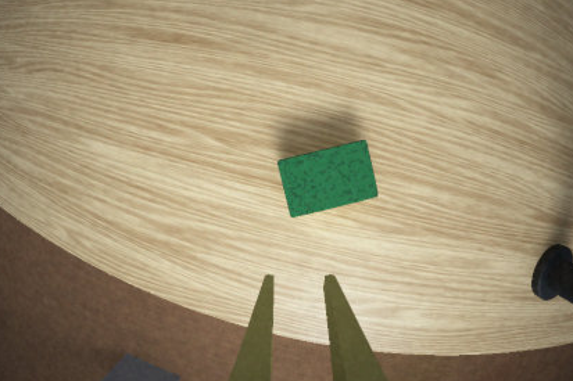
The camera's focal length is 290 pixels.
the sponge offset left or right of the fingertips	right 3.7 centimetres
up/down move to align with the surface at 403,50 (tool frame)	up 10.9 centimetres
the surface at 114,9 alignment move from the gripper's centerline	left 25.8 centimetres; up 18.2 centimetres
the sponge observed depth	29.0 centimetres
